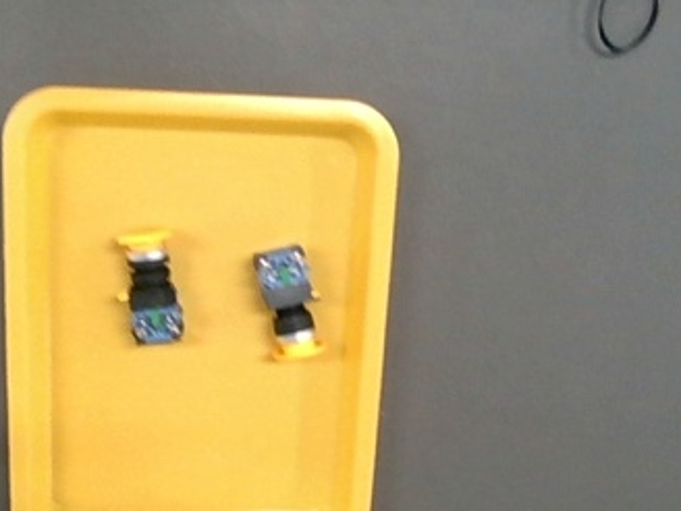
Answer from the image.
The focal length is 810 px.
### Checking: how far is point <306, 424> from my camera right now, in inches? Answer in JSON.
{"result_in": 23.8}

### Checking: how far is point <518, 206> from my camera right now, in inches? Answer in JSON.
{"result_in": 24.3}

### Checking: how far is point <92, 181> from my camera right now, in inches? Answer in JSON.
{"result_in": 21.9}

### Checking: how far is point <353, 273> from my camera right now, in inches? Answer in JSON.
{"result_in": 23.4}

### Checking: how far is point <457, 449> from my camera right now, in inches? Answer in JSON.
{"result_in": 24.8}

### Checking: how far is point <333, 158> from my camera right now, in inches? Answer in JSON.
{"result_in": 23.1}

### What distance separates point <295, 106> from the camera, in inches? Answer in JSON.
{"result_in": 21.7}

